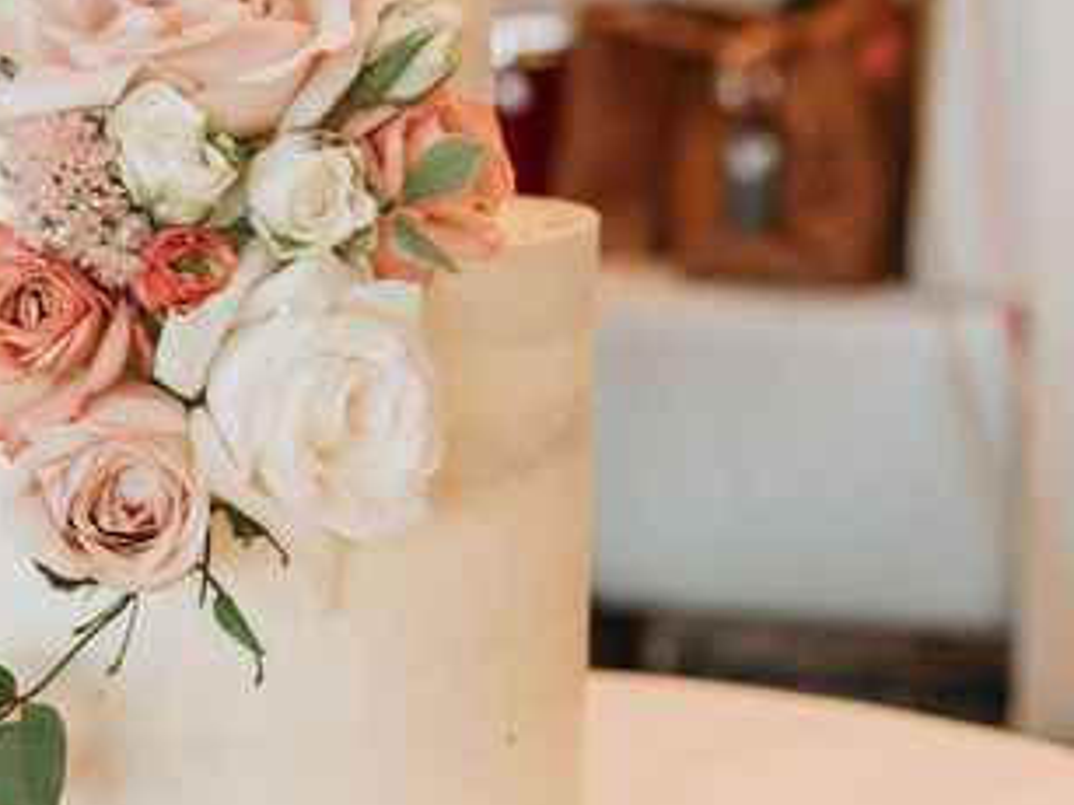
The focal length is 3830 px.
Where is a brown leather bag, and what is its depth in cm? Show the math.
Location: (753, 127)
Endpoints: (557, 166), (911, 96)
Size in pixels = √((911 - 557)² + (166 - 96)²) = 361 px
Actual size ≈ 32.1 cm
Depth = focal length · actual size / size in pixels = 3830 · 32.1 / 361 = 340.6 cm
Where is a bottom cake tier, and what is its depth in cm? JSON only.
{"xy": [358, 726], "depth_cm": 96.6}
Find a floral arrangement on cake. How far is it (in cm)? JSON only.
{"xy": [211, 260], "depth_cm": 90.9}
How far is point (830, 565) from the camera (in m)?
3.210
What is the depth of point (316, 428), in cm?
89.4
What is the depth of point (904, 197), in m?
3.371
